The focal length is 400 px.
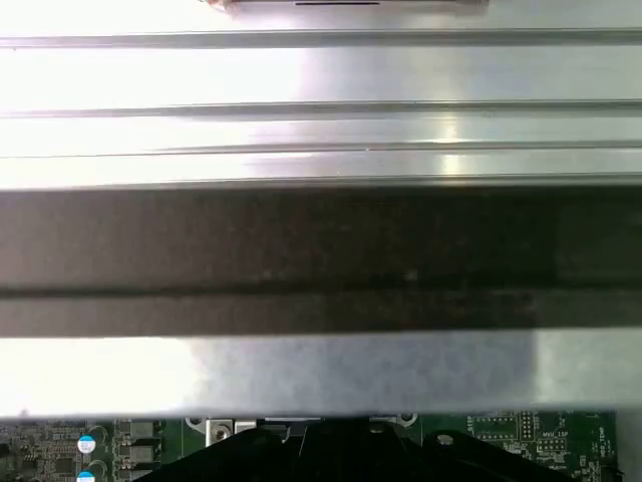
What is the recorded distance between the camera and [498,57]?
213mm

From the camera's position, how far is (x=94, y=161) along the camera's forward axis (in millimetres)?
207

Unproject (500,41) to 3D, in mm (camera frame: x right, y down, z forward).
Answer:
(98, -110, 213)

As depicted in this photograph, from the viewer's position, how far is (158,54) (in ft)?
0.69

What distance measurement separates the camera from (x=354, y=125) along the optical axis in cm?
21.2

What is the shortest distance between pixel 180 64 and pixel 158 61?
11 millimetres

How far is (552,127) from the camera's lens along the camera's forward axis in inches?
8.42

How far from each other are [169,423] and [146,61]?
18.1 centimetres

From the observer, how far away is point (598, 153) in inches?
8.32

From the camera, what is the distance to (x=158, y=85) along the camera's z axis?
0.21m

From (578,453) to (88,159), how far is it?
0.911ft

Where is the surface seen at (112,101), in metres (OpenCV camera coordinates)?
(-0.109, -0.076, 0.208)

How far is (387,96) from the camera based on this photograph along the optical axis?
0.21 metres

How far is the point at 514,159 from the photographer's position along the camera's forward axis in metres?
0.21

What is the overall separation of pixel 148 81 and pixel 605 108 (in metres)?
0.25

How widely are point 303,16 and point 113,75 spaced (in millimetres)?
105

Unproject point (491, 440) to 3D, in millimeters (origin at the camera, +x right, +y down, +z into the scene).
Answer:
(78, 88, 178)

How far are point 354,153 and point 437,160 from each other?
1.74 inches
